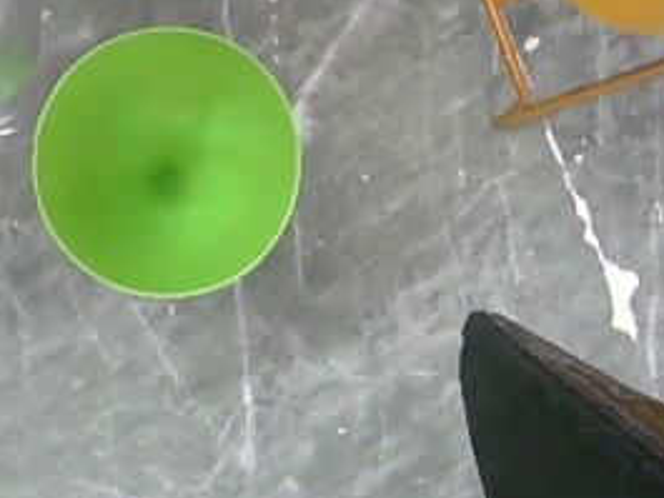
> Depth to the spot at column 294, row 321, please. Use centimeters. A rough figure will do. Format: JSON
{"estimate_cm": 47}
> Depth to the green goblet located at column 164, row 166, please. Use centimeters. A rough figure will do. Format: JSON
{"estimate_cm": 40}
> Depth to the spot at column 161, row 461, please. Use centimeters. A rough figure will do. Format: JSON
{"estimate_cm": 46}
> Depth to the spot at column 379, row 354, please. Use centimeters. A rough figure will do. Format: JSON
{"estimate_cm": 48}
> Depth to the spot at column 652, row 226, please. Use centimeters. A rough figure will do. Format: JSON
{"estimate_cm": 50}
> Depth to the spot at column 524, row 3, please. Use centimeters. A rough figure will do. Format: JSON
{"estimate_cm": 49}
